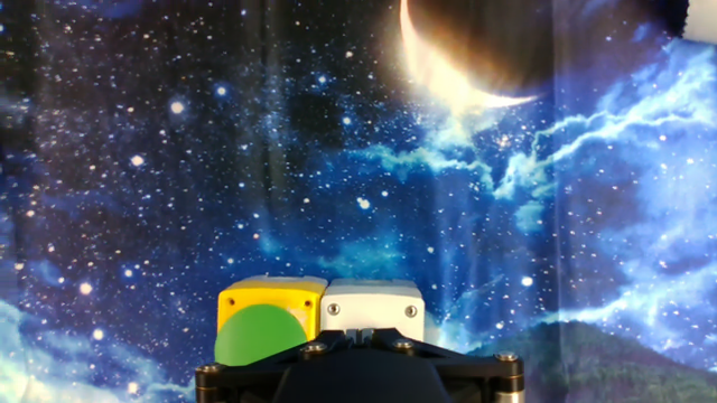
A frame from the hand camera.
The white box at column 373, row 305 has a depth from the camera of 13 inches.
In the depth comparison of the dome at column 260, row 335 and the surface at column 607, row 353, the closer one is the dome at column 260, row 335.
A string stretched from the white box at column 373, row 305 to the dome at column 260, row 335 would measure 3 inches.
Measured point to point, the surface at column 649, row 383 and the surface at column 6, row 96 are 22 inches apart.
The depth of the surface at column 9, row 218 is 16 inches.
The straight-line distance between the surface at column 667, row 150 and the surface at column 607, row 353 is 7 inches.
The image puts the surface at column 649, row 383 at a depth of 16 inches.
